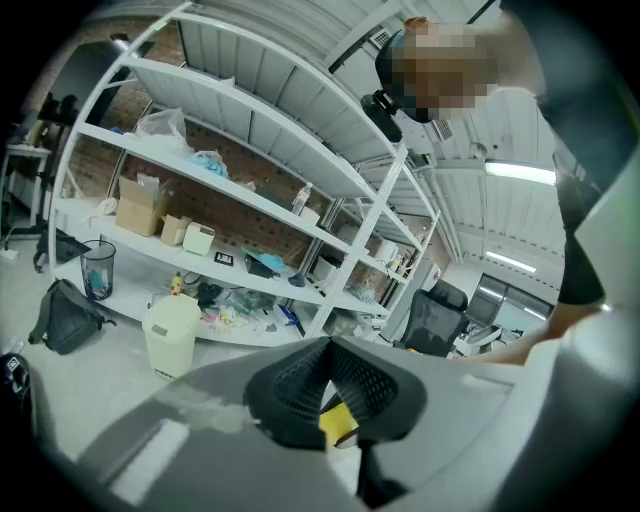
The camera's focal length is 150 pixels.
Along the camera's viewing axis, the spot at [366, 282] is 1.94 m out.
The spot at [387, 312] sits 1.53 m from the camera.
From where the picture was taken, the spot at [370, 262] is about 1.15 m away.
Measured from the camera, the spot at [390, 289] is 2.38 m away.
